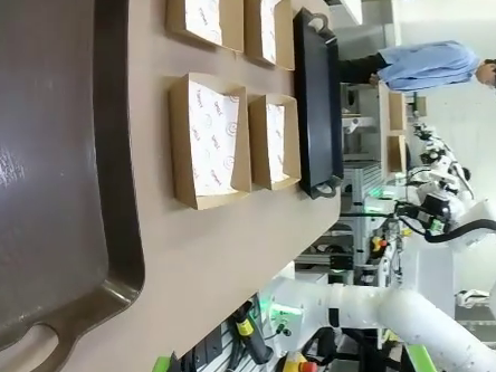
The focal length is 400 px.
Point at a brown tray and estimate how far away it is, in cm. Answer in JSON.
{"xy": [48, 244], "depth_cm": 26.1}
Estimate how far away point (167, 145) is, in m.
0.406
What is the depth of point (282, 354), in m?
1.077
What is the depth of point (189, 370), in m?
0.664
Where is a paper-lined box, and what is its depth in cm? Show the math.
Pixel: (207, 106)
Edge pixels: (206, 75), (213, 206)
Span in pixels = sqrt((213 - 206)^2 + (206 - 75)^2) = 131 px
Physical span: about 15.4 cm
Depth = focal length * physical span / span in pixels = 400 * 15.4 / 131 = 47.0 cm
